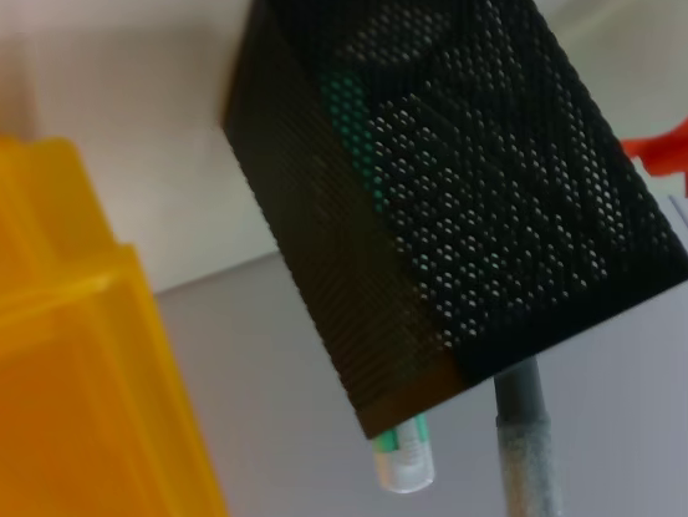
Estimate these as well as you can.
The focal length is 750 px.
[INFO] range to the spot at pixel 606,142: 190 millimetres
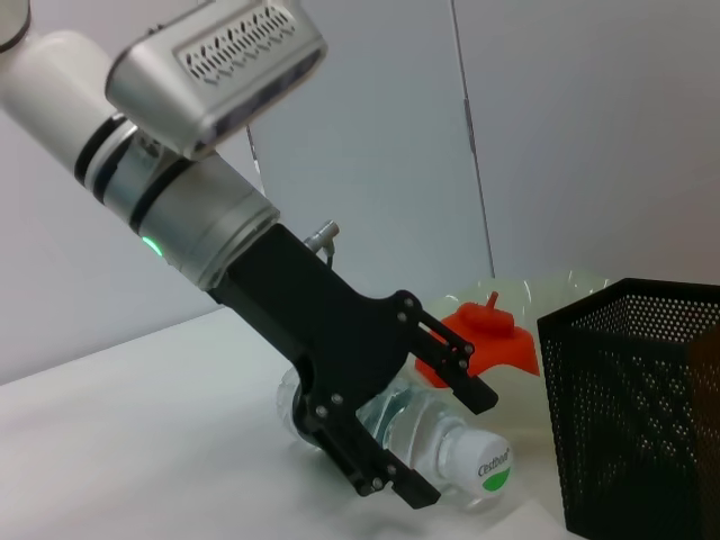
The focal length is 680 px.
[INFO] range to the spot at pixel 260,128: 911 millimetres
